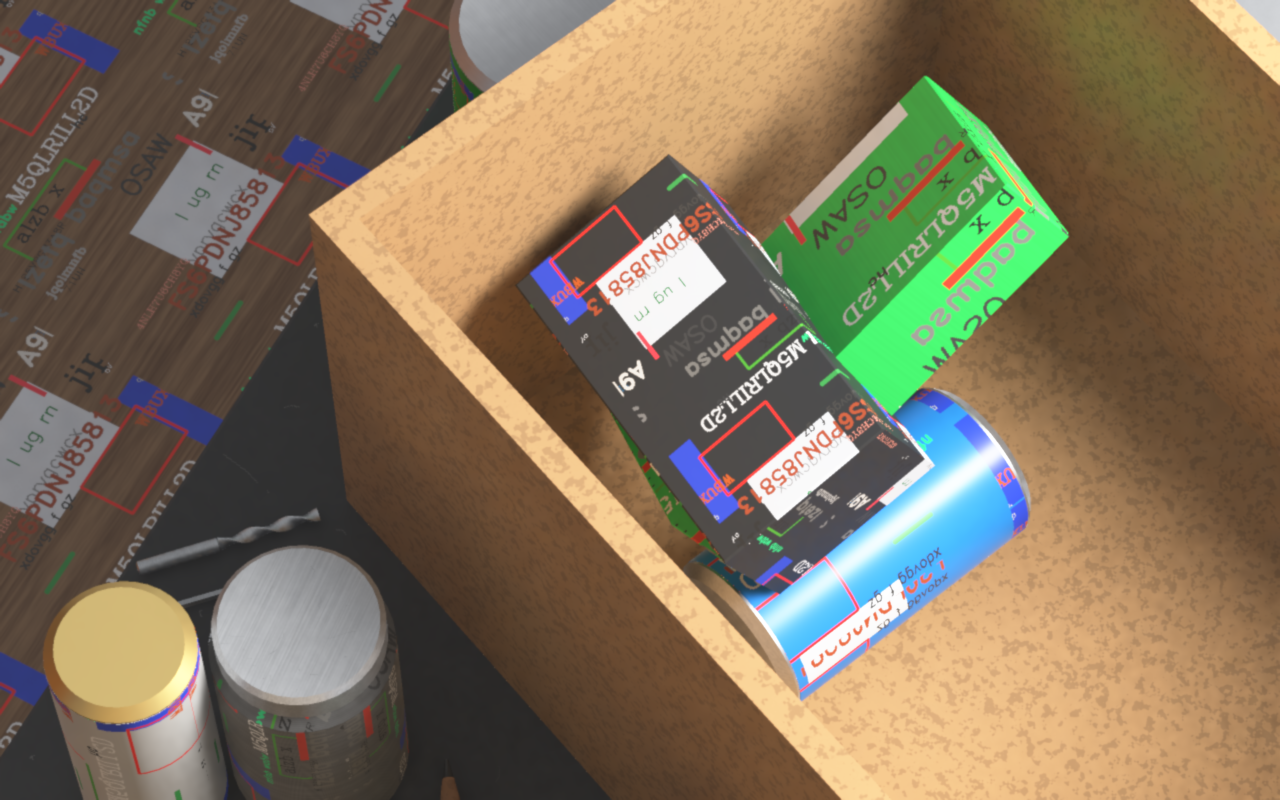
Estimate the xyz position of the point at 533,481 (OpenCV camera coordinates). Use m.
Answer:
(-0.035, 0.027, 1.377)

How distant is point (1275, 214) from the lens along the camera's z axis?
1490 millimetres

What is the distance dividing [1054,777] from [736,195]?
256 millimetres

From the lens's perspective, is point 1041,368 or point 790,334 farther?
point 1041,368

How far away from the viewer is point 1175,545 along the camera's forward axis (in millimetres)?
1590

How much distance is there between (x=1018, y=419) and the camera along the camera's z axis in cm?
161.4

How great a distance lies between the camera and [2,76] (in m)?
2.672

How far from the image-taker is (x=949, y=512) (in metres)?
1.530

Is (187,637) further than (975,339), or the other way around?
(975,339)

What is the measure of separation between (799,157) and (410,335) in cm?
28.0

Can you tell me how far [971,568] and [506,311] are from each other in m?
0.198

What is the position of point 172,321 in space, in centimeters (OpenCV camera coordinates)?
(-29.1, -4.9, 259.1)

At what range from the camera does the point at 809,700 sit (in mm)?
1560

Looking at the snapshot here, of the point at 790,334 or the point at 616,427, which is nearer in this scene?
the point at 790,334

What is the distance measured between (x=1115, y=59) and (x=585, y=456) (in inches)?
10.16

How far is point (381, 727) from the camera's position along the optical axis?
1.479 m

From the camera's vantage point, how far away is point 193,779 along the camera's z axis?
1.485 metres

